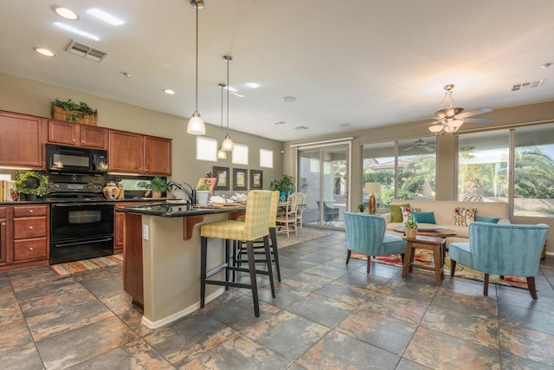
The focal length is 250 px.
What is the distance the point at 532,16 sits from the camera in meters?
2.27

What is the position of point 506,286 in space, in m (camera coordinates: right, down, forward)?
(2.77, 1.22, 2.98)

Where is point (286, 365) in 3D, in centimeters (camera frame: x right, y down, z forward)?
(7, 118, 162)

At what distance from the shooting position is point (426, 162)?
585 cm

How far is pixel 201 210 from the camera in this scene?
2.14 meters

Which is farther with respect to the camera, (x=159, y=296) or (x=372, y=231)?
(x=372, y=231)

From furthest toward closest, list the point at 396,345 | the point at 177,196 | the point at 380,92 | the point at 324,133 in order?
the point at 324,133, the point at 380,92, the point at 177,196, the point at 396,345

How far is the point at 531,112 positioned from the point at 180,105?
6.72 m

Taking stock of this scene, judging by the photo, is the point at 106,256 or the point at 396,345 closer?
the point at 396,345

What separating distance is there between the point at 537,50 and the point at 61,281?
20.5ft

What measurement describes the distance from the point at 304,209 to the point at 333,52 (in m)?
5.43

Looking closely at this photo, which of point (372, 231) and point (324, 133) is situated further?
point (324, 133)

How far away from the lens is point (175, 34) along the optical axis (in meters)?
2.60

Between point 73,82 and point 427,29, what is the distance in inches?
193

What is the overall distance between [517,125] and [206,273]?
243 inches

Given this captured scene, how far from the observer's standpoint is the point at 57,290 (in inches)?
108

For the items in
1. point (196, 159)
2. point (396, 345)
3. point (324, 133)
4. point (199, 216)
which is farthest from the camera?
point (324, 133)

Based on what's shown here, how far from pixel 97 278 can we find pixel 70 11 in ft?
9.65

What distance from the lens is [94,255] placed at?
404 centimetres

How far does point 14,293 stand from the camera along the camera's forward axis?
267cm

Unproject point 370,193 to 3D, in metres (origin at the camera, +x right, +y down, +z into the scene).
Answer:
(2.36, 0.22, 6.28)

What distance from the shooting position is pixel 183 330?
2.01 meters

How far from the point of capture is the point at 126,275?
245 centimetres
